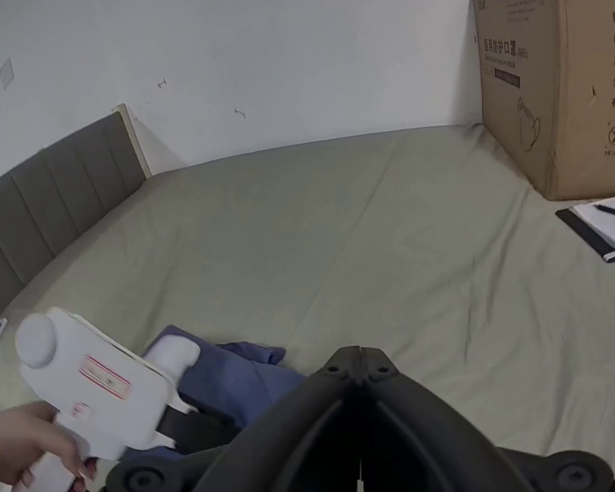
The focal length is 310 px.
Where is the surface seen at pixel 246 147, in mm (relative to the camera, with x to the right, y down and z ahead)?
(-262, -403, 1256)

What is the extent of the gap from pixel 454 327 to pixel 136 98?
1527 mm

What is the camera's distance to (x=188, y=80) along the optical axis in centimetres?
112.8

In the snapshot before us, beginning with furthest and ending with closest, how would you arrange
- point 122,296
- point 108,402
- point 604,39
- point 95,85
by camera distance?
1. point 95,85
2. point 122,296
3. point 604,39
4. point 108,402

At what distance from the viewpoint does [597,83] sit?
333 mm

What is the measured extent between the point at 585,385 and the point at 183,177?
1.343 metres

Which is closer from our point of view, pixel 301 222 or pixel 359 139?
pixel 301 222

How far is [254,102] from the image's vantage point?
3.717 ft

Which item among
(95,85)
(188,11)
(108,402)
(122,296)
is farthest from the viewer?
(95,85)

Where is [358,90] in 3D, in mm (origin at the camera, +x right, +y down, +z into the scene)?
(173, -557, 1019)

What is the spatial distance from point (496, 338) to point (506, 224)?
0.835 ft

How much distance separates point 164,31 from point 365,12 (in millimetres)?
821

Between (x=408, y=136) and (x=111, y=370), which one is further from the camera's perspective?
(x=408, y=136)

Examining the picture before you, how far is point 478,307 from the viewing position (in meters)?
0.363

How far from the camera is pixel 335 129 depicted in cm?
112.8

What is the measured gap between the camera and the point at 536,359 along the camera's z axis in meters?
0.277

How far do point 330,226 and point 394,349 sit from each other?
311 mm

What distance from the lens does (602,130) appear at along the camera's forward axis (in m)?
0.377

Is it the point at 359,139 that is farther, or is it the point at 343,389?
the point at 359,139

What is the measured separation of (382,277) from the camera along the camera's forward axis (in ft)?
1.517

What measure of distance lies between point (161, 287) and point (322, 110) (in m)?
0.849

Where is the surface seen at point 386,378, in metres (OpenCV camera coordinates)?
(0.022, 0.040, 0.086)

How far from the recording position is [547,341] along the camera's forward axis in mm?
287
